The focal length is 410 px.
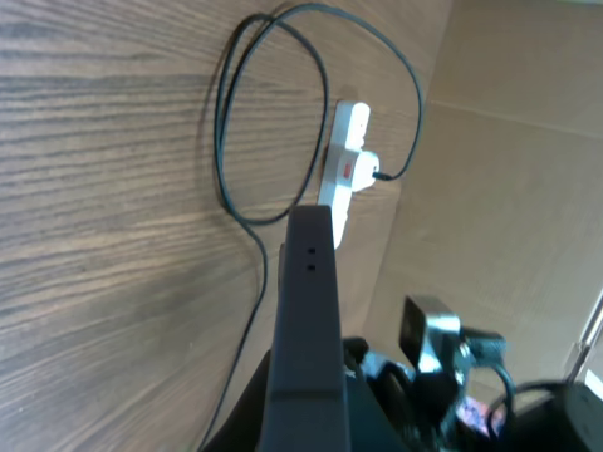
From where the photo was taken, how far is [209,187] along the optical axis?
35.9 cm

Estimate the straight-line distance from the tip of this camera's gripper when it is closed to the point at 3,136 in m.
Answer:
0.210

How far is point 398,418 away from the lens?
250 mm

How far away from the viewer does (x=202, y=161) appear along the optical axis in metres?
0.341

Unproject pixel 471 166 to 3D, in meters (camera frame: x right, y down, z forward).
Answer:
(0.347, -0.122, 0.818)

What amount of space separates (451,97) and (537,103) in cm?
15.8

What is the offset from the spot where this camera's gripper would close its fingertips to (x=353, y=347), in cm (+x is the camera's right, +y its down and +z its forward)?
(3.8, 6.0, 22.1)

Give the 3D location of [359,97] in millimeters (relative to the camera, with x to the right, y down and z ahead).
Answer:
(81, -179, 563)

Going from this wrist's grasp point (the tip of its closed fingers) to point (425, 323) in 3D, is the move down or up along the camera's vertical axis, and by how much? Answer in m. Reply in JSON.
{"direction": "down", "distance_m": 0.027}

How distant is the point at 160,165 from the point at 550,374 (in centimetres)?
86.0

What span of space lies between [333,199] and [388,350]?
580mm

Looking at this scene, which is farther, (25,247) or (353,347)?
(353,347)

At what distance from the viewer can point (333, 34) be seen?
0.453 metres

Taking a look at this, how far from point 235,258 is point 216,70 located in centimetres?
18.8

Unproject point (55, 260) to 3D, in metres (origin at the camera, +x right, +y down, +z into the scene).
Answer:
(-0.153, 0.022, 0.259)

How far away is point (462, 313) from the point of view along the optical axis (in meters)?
0.874

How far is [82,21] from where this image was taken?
0.227 metres

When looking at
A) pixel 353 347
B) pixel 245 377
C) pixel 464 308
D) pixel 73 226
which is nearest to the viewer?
pixel 73 226

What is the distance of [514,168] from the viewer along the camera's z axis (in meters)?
0.778

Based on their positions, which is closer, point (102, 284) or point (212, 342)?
point (102, 284)

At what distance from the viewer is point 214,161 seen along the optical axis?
353 millimetres

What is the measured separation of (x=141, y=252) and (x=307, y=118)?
24.0 cm

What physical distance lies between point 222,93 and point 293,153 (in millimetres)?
144

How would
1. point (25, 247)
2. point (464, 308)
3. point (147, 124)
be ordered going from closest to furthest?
1. point (25, 247)
2. point (147, 124)
3. point (464, 308)

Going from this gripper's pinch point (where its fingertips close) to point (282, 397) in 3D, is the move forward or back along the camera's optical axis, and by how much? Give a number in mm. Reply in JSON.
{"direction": "back", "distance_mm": 29}

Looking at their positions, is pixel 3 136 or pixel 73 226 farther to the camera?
pixel 73 226

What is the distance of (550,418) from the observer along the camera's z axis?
240 mm
